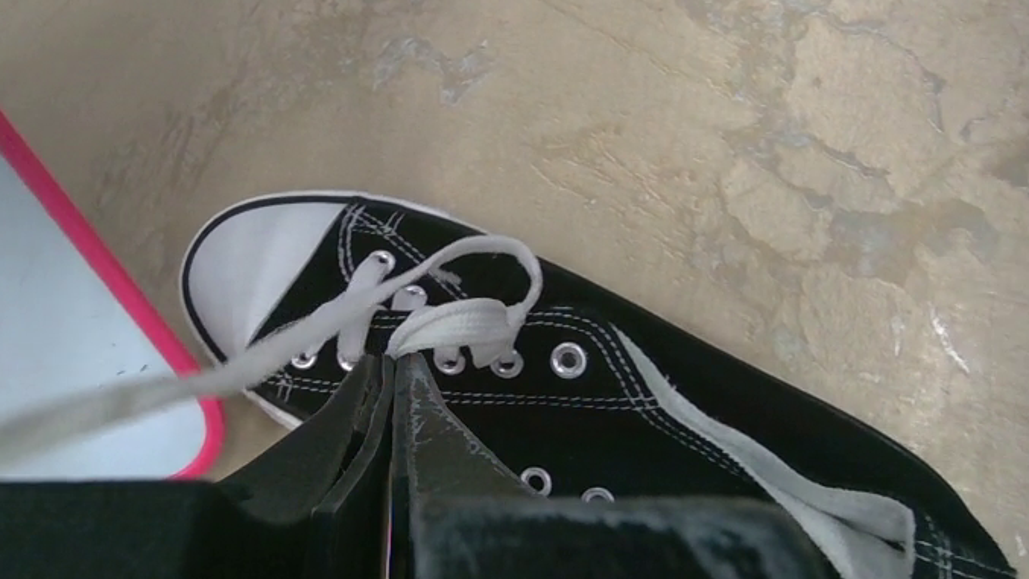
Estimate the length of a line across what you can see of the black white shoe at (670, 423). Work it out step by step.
Physical span ≈ 23.6 cm
Edge pixels: (188, 257), (985, 532)
Apparent span = √((985 − 188)² + (532 − 257)²) = 843 px
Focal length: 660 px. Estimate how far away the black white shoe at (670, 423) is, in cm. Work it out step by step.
Distance = focal length × physical span / apparent span = 660 × 23.6 / 843 = 18.5 cm
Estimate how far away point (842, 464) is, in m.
0.157
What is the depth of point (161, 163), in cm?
31.6
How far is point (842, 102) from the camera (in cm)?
23.6
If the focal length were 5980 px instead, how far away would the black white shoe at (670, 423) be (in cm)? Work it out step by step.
Distance = focal length × physical span / apparent span = 5980 × 23.6 / 843 = 167.4 cm
